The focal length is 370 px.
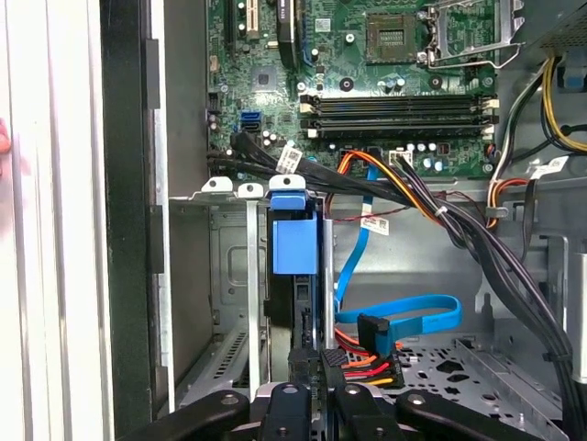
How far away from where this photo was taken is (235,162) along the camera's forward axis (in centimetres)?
26.9

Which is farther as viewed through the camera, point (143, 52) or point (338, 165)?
point (338, 165)

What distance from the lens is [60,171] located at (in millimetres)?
348

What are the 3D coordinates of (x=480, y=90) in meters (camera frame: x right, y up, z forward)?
(0.160, 0.115, 0.306)

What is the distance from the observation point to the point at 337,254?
33.6 cm

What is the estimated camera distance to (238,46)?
1.033 ft

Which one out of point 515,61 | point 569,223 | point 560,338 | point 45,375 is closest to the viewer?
point 560,338

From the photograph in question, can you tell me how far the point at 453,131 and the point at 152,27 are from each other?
236 millimetres

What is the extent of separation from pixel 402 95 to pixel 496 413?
0.806ft

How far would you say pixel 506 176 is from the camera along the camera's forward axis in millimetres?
312

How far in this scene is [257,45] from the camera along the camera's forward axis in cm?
31.5

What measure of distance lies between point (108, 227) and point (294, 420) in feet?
0.393

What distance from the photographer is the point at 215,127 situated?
1.018ft

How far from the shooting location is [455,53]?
1.002ft

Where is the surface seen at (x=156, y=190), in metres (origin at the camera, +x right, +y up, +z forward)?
(-0.063, 0.016, 0.169)

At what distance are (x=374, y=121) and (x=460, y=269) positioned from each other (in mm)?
155

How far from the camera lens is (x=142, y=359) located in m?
0.167

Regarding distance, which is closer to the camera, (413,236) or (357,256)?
(357,256)

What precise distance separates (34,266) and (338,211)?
0.301 metres

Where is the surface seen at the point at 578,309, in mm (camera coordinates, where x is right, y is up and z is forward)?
(135, -39, 169)

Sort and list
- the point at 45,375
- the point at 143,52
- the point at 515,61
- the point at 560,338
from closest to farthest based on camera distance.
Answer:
the point at 143,52 → the point at 560,338 → the point at 515,61 → the point at 45,375

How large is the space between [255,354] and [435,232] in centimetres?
21.6

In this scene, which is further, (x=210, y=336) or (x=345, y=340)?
(x=210, y=336)
